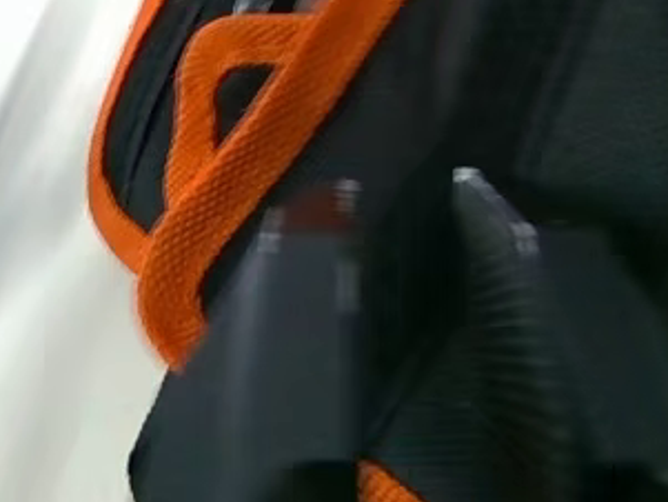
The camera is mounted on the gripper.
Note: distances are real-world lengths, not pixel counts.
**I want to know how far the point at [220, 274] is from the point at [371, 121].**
Around 31mm

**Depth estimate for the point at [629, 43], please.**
Around 96mm

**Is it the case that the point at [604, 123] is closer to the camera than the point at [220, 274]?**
Yes

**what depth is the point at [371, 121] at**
Around 121mm

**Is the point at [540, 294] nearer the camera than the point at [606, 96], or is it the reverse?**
The point at [540, 294]

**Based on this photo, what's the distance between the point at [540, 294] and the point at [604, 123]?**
Around 31mm

